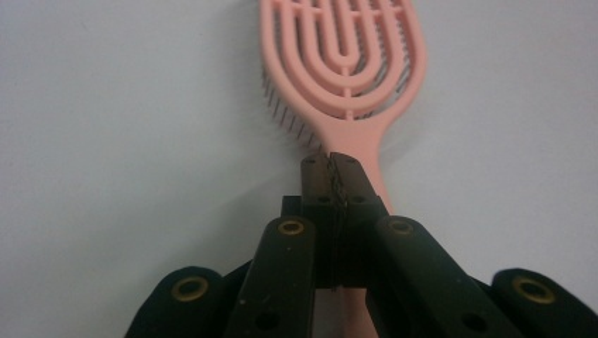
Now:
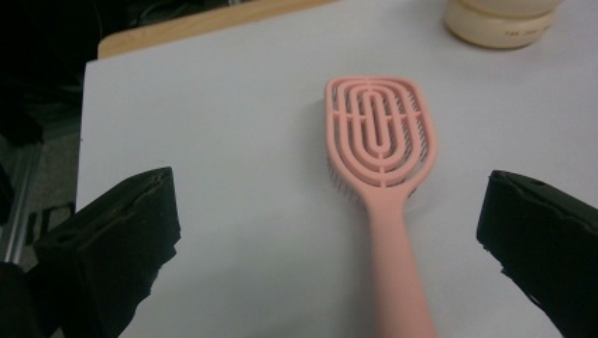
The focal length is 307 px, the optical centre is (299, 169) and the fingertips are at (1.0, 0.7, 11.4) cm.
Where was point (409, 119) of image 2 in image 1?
[386, 17]
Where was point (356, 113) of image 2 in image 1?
[306, 3]
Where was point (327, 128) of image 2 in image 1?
[263, 25]
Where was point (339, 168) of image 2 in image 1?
[282, 87]
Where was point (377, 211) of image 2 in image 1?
[341, 153]
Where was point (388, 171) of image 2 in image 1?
[357, 95]
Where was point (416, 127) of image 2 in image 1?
[396, 31]
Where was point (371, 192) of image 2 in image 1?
[332, 125]
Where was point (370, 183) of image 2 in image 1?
[330, 114]
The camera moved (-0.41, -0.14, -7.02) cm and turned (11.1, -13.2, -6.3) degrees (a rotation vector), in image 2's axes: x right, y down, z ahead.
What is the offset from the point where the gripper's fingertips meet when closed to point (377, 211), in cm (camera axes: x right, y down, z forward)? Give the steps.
In image 1: (341, 153)
Lens distortion: small
With the camera's turn undone = (341, 153) rotated by (-11.1, 13.2, 6.3) degrees = (416, 223)
Disparity in x = 416 - 377 = 39 px
Pixels from centre = 416 - 299 = 117 px
Depth = (focal length * move right - pixels from centre * move ahead) / disparity = (307 * (-0.41) - 117 * (-7.02)) / 39 = (-125.87 - (-821.34)) / 39 = 695.47 / 39 = 17.8 cm
Right of the camera = (x - centre x) * depth / focal length = (377 - 299) * 17.8 / 307 = 4.5 cm
Down from the camera = (y - centre y) * depth / focal length = (211 - 169) * 17.8 / 307 = 2.4 cm
From the fingertips = (right, down, depth) - fingertips = (4.5, 2.4, 17.8) - (1.0, 0.7, 11.4) = (3.5, 1.7, 6.4) cm
Between the fingers? no
